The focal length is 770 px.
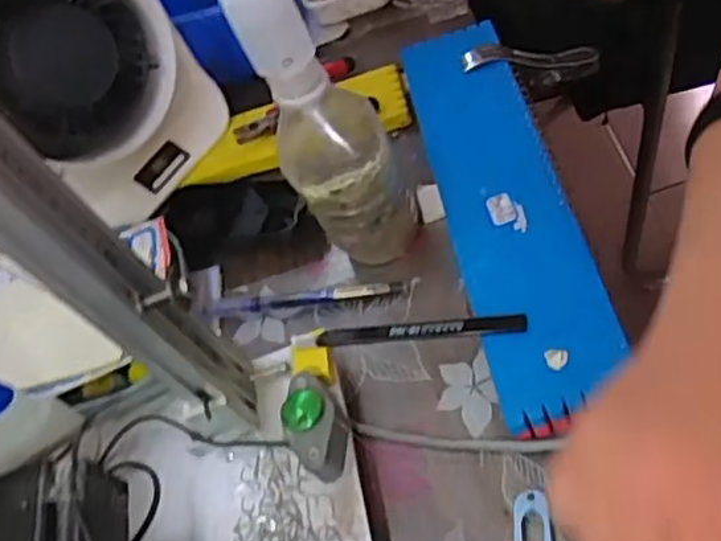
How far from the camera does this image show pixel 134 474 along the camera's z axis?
495mm

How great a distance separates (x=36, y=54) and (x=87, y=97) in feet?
0.137

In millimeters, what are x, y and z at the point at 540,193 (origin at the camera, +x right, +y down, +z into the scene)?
(123, -52, 509)

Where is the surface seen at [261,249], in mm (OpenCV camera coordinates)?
(-68, -16, 587)

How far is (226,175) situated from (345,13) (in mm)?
195

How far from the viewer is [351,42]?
70.3cm

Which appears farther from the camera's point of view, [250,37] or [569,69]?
[569,69]

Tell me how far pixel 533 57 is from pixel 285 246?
0.250 meters

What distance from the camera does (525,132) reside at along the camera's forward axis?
0.542 m

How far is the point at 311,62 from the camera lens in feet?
1.416

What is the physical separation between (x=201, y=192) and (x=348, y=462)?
10.27 inches

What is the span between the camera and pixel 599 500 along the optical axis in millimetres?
276

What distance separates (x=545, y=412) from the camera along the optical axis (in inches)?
16.81

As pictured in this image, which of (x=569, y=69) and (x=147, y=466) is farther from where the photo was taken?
(x=569, y=69)

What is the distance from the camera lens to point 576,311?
0.448m

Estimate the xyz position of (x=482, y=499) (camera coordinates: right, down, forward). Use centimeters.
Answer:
(7.1, 12.8, 43.8)

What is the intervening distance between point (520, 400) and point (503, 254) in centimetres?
10.0

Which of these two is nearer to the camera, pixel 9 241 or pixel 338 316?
pixel 9 241

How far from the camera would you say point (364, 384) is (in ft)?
1.639

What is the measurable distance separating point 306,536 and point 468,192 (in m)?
0.239

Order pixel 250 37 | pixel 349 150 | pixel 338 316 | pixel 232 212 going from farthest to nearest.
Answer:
pixel 232 212, pixel 338 316, pixel 349 150, pixel 250 37

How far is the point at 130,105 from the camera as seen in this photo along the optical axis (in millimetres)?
611

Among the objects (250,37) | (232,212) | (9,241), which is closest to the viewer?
(9,241)
